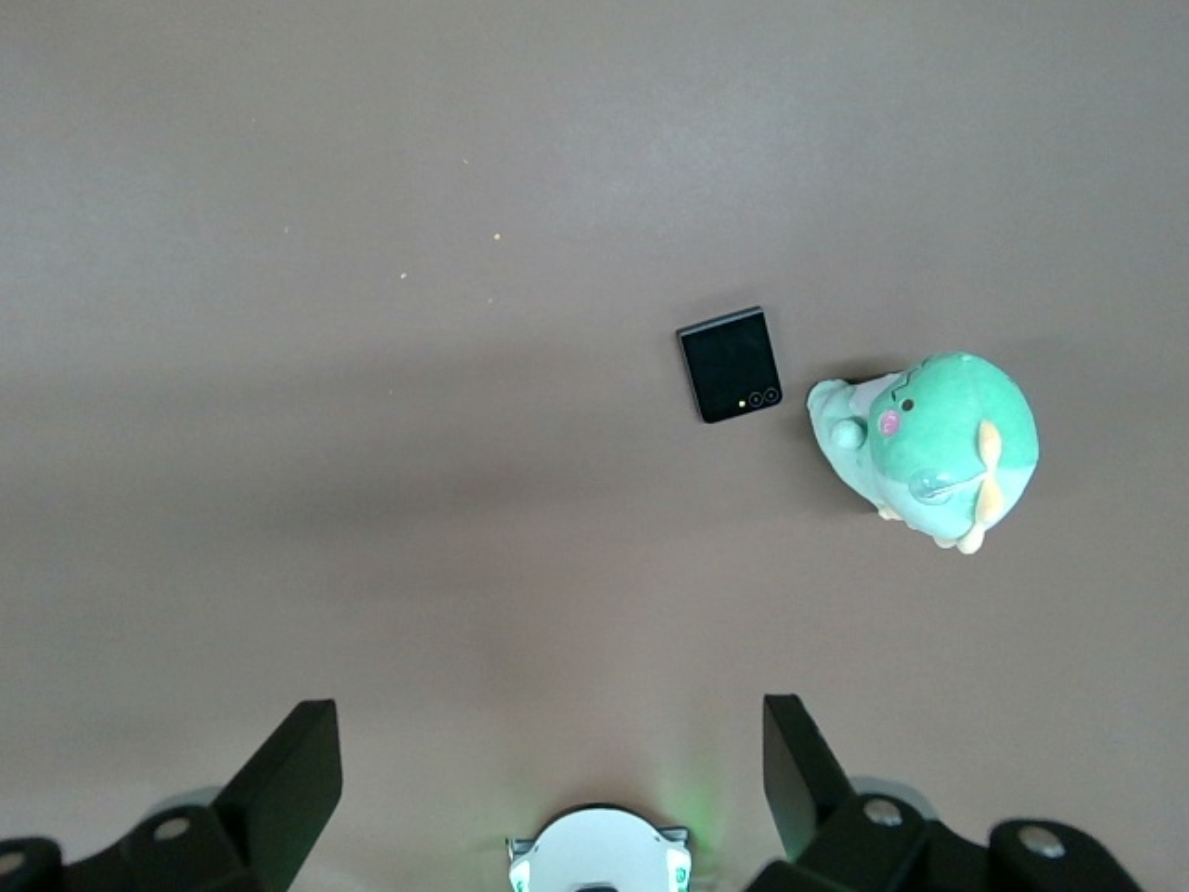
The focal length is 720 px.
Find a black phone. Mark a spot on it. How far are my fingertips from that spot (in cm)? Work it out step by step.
Where the fingertips would meet: pixel (551, 710), depth ≈ 16.4 cm
Black phone: pixel (729, 348), depth ≈ 58.6 cm
Forward = object depth − fingertip depth = 58.6 − 16.4 = 42.2 cm
Right of the fingertips ≈ 11.7 cm
Down from the fingertips ≈ -14.2 cm
Distance = √(forward² + right² + down²) = √(42.2² + 11.7² + (-14.2)²) = 46.0 cm
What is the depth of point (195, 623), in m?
0.67
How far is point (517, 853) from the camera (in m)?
0.73
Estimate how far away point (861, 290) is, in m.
0.58
